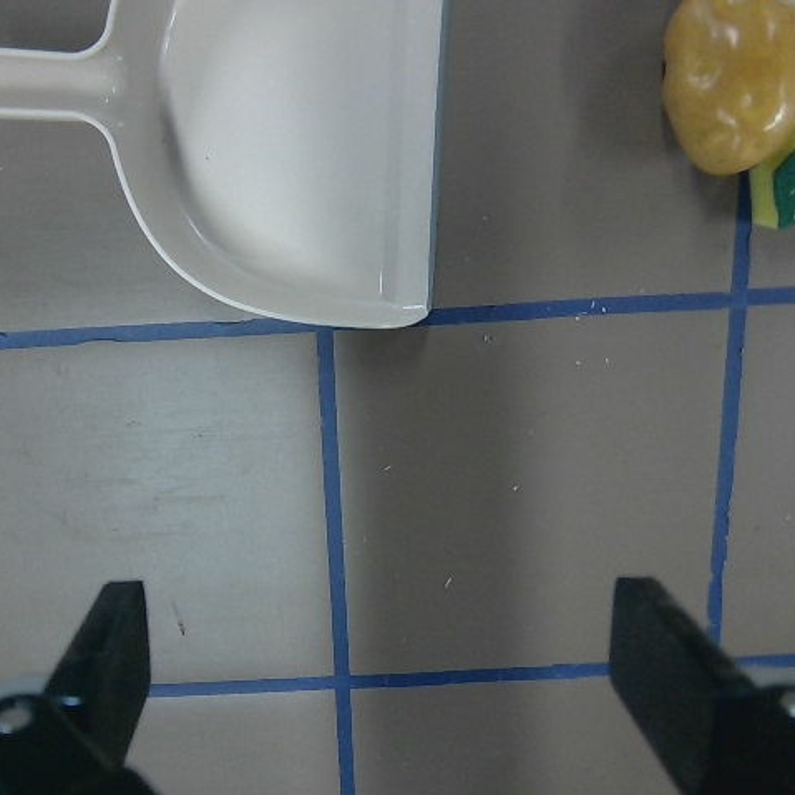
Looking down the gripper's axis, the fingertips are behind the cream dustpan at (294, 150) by 11.8 in.
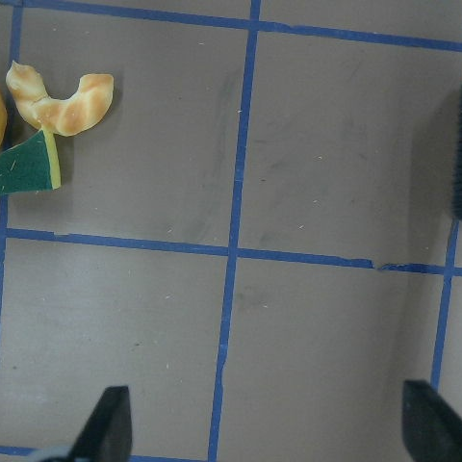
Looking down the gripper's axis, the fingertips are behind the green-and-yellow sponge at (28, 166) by 11.2 in.
